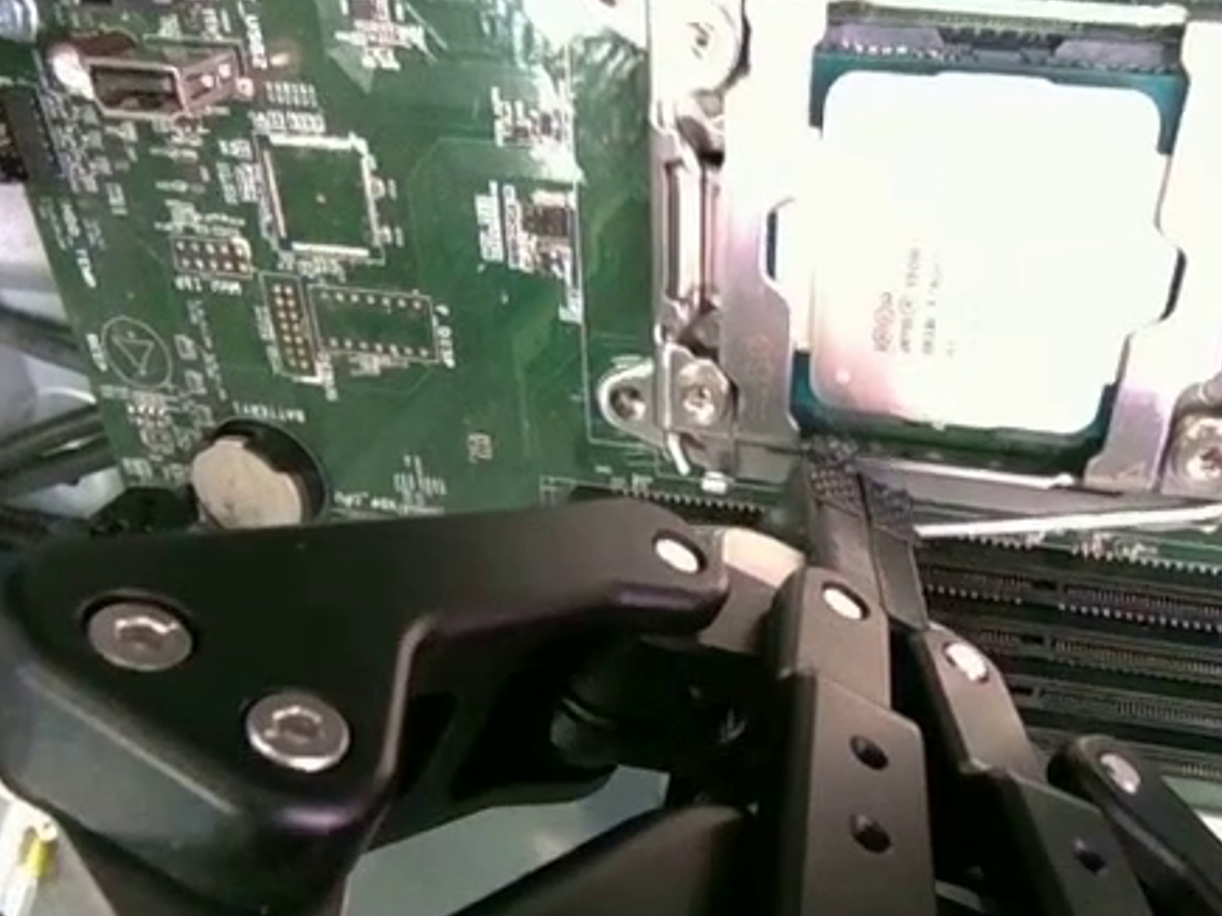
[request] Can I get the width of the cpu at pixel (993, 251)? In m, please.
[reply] 0.047 m.
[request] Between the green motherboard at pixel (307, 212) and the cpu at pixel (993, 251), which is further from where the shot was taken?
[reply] The green motherboard.
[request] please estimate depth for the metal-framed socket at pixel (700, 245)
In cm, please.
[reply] 14.6 cm.
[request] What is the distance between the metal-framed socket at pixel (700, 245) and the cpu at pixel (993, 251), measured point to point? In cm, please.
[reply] 3.8 cm.
